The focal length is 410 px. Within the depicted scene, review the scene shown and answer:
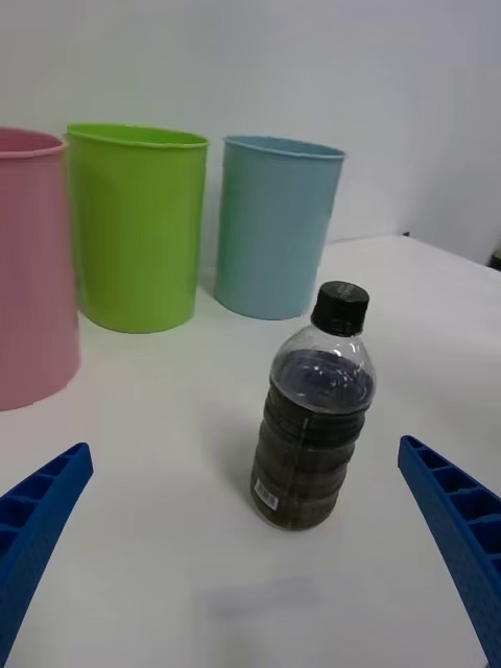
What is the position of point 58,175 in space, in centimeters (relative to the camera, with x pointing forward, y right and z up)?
(33.1, -15.5, 13.0)

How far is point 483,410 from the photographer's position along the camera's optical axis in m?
0.459

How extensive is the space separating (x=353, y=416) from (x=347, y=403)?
0.043 ft

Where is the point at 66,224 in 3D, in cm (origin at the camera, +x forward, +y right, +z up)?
(36.1, -16.2, 9.8)

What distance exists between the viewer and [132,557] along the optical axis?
0.895ft

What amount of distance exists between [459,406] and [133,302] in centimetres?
39.6

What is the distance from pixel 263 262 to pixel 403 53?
52.6 centimetres

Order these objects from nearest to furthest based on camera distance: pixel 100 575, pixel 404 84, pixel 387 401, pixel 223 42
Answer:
pixel 100 575, pixel 387 401, pixel 223 42, pixel 404 84

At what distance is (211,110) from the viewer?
1.931 ft

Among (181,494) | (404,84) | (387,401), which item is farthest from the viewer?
(404,84)

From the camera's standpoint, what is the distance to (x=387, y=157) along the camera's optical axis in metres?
0.858

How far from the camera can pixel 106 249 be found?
0.457 metres

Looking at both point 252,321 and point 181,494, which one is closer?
point 181,494

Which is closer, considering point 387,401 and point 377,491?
point 377,491

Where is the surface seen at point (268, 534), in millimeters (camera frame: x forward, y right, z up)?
(300, 15, -146)

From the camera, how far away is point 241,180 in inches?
19.85

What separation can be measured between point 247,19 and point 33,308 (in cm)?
49.1

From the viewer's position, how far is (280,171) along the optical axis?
48.0 cm

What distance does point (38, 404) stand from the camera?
1.277 ft

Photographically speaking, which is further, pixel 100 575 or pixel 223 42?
pixel 223 42

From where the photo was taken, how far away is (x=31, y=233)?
31.9cm

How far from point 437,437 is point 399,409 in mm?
48

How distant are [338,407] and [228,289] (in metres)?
0.369
